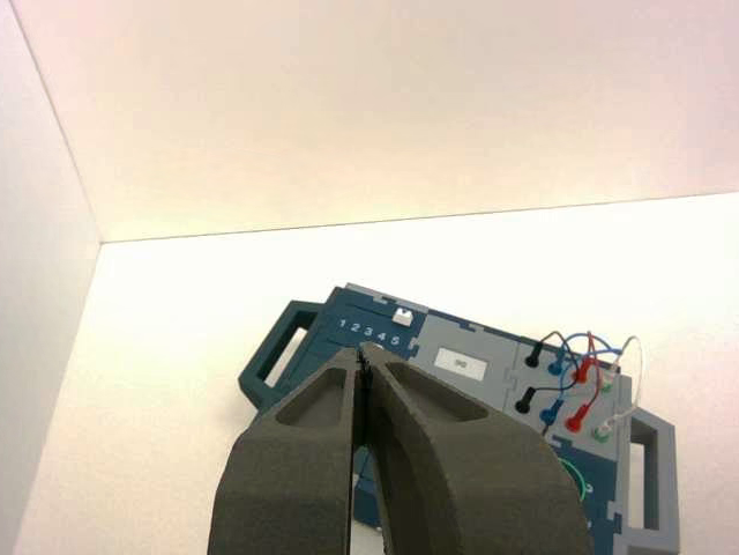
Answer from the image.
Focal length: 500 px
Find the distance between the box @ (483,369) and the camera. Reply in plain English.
Estimated at 0.512 metres.
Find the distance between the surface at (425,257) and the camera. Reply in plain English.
Estimated at 0.747 metres.
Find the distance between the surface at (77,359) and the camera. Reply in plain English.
Estimated at 0.582 metres.
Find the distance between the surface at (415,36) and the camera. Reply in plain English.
Estimated at 0.625 metres.
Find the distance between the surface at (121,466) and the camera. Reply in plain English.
Estimated at 0.494 metres.
